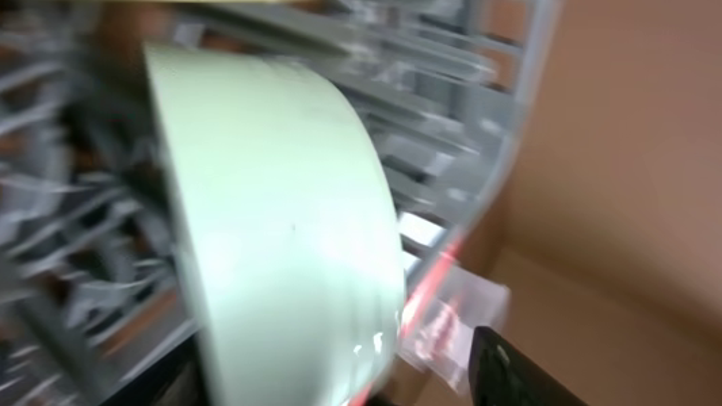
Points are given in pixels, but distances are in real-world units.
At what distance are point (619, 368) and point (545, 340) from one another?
17.0 cm

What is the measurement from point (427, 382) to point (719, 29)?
962 mm

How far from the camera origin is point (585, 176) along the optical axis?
2.506 feet

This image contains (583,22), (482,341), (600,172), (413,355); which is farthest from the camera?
(413,355)

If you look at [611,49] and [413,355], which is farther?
[413,355]

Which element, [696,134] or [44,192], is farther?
[696,134]

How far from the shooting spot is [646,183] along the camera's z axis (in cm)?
68.6

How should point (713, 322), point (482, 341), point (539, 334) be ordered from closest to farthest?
1. point (482, 341)
2. point (713, 322)
3. point (539, 334)

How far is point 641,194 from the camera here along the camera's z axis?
71.7cm

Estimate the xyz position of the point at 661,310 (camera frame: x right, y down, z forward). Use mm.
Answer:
(696, 250, 1032)

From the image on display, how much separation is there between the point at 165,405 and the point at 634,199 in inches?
32.57

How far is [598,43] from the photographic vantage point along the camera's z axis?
523 millimetres

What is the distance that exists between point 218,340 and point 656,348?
4.120ft

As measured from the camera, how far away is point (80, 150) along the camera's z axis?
151mm

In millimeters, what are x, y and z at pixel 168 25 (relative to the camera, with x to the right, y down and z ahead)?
(-70, -65, 156)

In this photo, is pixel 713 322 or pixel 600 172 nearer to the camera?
pixel 600 172

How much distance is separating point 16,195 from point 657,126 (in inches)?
26.45

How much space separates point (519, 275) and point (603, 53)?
800 millimetres

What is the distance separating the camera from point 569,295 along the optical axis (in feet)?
3.796

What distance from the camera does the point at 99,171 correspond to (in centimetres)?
16.0

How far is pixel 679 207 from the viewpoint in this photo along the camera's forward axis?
27.21 inches

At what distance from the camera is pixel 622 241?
2.856ft

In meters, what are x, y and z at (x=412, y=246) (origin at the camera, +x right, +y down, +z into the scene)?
(0.033, 0.028, 0.284)
